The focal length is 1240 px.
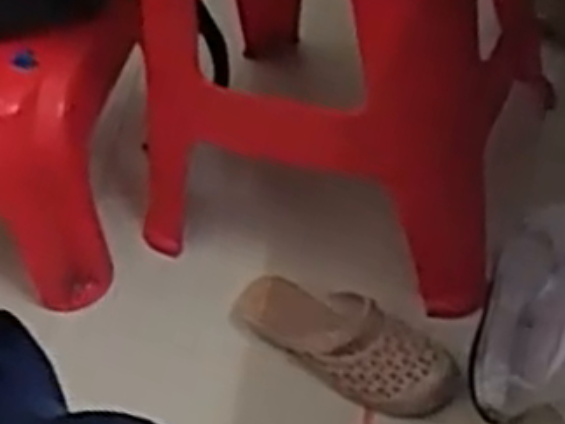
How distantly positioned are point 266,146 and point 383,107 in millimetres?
118

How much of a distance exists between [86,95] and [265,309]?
0.279m

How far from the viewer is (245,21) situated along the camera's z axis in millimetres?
1538

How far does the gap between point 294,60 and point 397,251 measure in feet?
1.204

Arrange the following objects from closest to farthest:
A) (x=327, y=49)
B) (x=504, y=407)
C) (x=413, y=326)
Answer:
(x=504, y=407) < (x=413, y=326) < (x=327, y=49)

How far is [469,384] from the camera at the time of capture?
1124 millimetres

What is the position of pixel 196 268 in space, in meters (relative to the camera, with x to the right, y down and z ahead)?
(-0.089, 0.059, 1.298)

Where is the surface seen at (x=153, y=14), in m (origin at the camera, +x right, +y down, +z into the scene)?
(-0.131, -0.200, 1.278)

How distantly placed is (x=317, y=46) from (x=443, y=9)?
0.416 metres

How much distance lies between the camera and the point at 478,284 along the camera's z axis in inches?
50.60

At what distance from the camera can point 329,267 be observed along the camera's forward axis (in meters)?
1.331

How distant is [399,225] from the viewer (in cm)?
131.5

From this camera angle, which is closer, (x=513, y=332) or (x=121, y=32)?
(x=513, y=332)

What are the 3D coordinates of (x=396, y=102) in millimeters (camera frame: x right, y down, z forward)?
(111, -106, 1204)

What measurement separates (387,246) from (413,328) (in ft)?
0.405

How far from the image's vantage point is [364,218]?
1356 mm

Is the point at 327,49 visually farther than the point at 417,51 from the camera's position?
Yes

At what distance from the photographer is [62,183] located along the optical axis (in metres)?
1.239

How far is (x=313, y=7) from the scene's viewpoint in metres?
1.516

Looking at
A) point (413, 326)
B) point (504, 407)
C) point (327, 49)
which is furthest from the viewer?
point (327, 49)

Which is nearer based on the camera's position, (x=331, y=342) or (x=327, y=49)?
(x=331, y=342)

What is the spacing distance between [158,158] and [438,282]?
32.1 centimetres

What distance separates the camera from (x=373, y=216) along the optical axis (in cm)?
135.1
